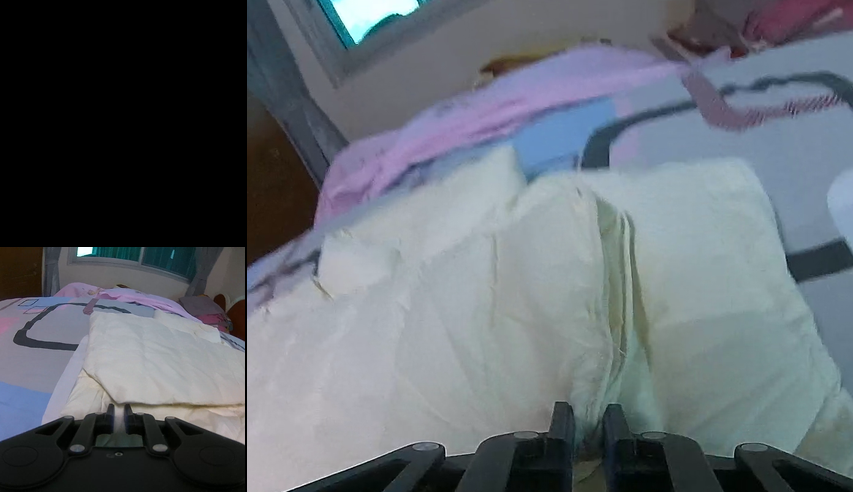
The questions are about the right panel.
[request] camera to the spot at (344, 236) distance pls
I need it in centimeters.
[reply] Roughly 41.3 cm from the viewpoint.
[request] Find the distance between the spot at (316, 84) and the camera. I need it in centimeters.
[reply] I'd estimate 172.2 cm.
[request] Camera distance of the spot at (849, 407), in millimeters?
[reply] Somewhere near 134 mm.
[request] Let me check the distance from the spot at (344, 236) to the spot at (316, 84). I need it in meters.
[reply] I'd say 1.710 m.
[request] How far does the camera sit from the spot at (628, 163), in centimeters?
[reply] Looks like 33.9 cm.
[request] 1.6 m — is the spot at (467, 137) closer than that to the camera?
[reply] Yes.
